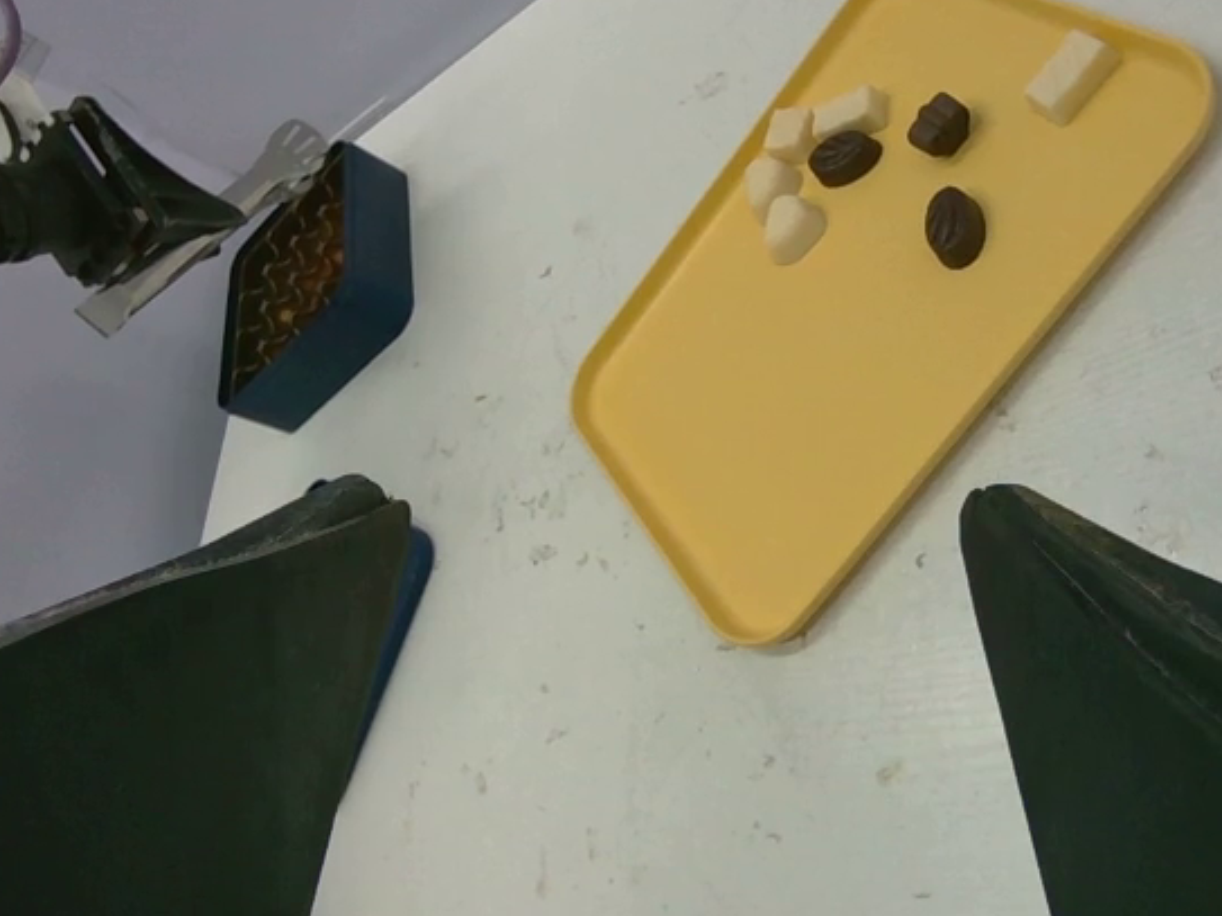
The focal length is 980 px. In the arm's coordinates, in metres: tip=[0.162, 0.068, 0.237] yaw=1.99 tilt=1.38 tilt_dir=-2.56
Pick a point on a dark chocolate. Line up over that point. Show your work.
Dark chocolate: pixel (953, 221)
Spot straight below the gripper: (1167, 679)
Offset right in the picture ~ -0.046 m
Offset up in the picture ~ 0.191 m
Picture right, in the arm's axes = (cos(yaw), sin(yaw)) = (cos(1.99), sin(1.99)) = (-0.407, 0.913)
Picture up, in the arm's axes = (-sin(yaw), cos(yaw)) = (-0.913, -0.407)
Move = offset right * picture right + offset up * picture up = -0.046 * (-0.407, 0.913) + 0.191 * (-0.913, -0.407) = (-0.156, -0.120) m
Target = tip + move = (0.162, 0.068) + (-0.156, -0.120) = (0.006, -0.052) m
Length of the move = sqrt((-0.156)**2 + (-0.120)**2) = 0.197 m
Lined up before the move (within 0.02 m)? 0.197 >= 0.02, so no
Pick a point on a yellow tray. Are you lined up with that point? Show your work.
Yellow tray: pixel (786, 385)
Spot straight below the gripper: (1167, 679)
Offset right in the picture ~ -0.145 m
Offset up in the picture ~ 0.150 m
Picture right, in the arm's axes = (cos(yaw), sin(yaw)) = (cos(1.99), sin(1.99)) = (-0.407, 0.913)
Picture up, in the arm's axes = (-sin(yaw), cos(yaw)) = (-0.913, -0.407)
Move = offset right * picture right + offset up * picture up = -0.145 * (-0.407, 0.913) + 0.150 * (-0.913, -0.407) = (-0.078, -0.193) m
Target = tip + move = (0.162, 0.068) + (-0.078, -0.193) = (0.084, -0.125) m
Length of the move = sqrt((-0.078)**2 + (-0.193)**2) = 0.208 m
Lined up (within 0.02 m)? 0.208 >= 0.02, so no
